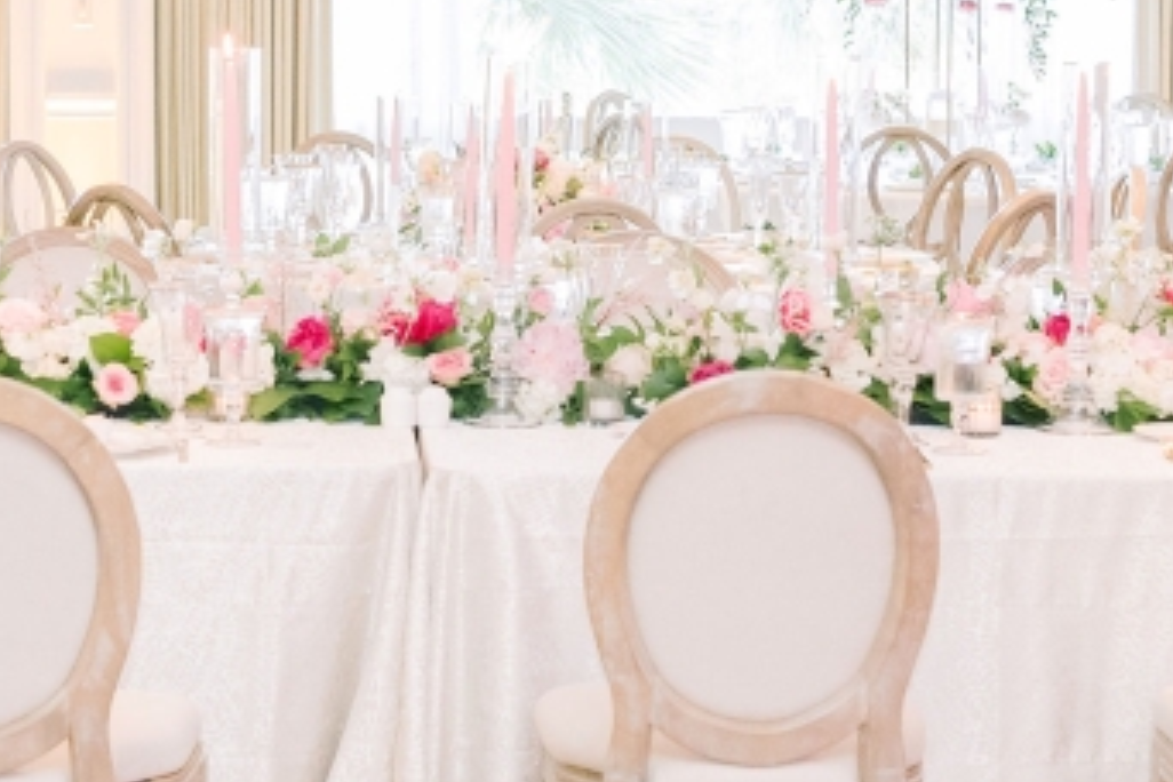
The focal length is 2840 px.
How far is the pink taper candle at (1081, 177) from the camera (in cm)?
480.9
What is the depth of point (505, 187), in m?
4.898
